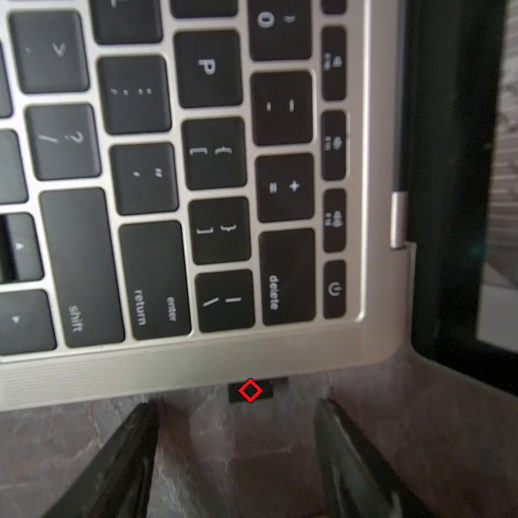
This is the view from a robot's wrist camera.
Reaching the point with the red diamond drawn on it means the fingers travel 0.5 cm to the right, 1.0 cm up and 0.2 cm forward.
